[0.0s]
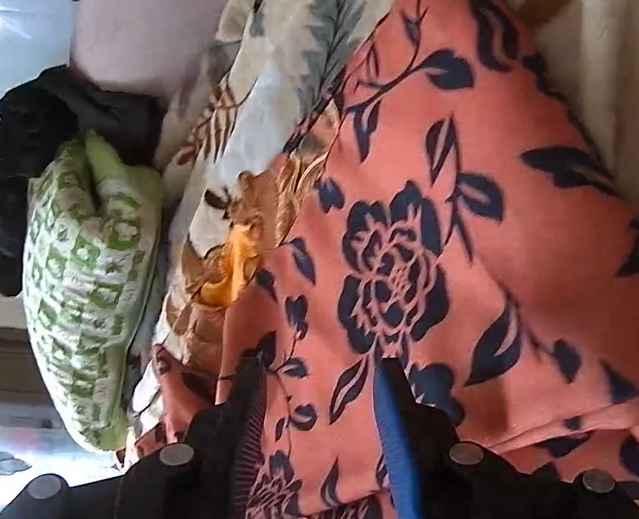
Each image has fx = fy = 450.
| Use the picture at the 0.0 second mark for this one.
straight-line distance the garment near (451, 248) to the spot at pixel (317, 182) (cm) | 9 |
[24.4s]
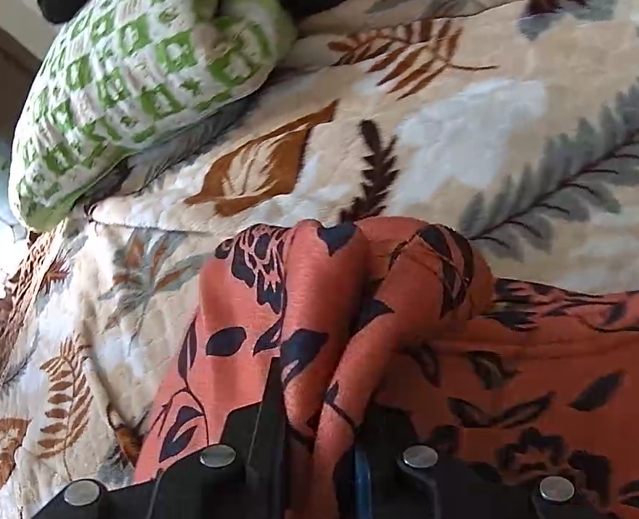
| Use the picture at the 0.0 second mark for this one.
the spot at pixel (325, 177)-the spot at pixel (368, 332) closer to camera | spot at pixel (368, 332) |
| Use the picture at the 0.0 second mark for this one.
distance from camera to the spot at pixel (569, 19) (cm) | 12 |
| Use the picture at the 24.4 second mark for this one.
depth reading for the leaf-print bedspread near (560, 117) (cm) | 24 |
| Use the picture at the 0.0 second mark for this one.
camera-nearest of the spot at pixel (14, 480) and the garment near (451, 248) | garment near (451, 248) |
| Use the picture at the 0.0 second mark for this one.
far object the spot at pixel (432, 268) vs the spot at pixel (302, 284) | spot at pixel (302, 284) |
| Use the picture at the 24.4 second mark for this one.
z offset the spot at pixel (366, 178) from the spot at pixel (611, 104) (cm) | 9 |
